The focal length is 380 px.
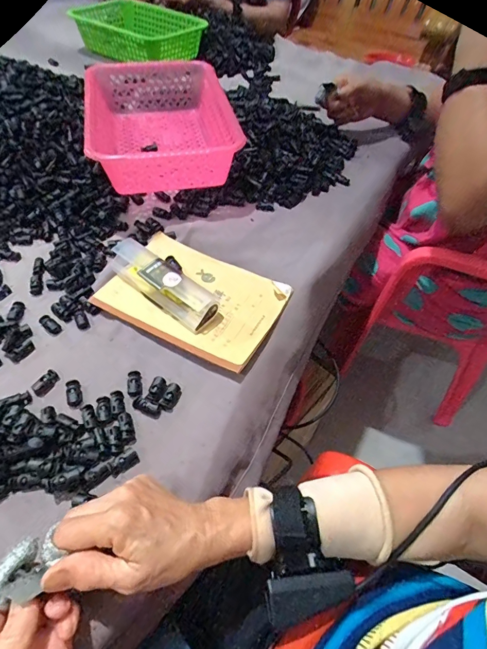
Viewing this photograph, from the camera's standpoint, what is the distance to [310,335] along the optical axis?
19.74 inches

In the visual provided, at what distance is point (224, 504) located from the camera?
0.317 m

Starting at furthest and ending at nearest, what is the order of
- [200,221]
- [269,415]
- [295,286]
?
[200,221] → [295,286] → [269,415]

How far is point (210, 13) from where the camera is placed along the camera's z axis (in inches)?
38.16

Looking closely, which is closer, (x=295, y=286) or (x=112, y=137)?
(x=295, y=286)

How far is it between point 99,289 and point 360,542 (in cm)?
39.0

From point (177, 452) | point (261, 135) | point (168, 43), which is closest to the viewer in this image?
point (177, 452)

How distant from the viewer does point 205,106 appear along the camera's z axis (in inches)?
26.92

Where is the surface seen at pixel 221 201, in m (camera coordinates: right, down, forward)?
(-0.034, -0.187, 0.586)

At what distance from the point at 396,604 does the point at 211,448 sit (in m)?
0.195

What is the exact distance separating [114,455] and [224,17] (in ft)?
3.594

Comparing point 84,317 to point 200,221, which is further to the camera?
point 200,221

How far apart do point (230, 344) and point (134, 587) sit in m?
0.242

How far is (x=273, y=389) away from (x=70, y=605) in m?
0.270

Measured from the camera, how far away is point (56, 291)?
0.482 m

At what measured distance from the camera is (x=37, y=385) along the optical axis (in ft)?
1.304

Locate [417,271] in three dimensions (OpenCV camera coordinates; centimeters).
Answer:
(30.2, -9.2, 66.8)

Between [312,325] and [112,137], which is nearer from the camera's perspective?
[312,325]

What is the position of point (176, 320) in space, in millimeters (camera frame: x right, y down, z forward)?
(-78, -5, 452)

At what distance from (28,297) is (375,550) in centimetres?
45.9

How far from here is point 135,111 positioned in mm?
700

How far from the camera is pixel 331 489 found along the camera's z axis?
32.5 cm

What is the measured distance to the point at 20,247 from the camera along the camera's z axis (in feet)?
1.755
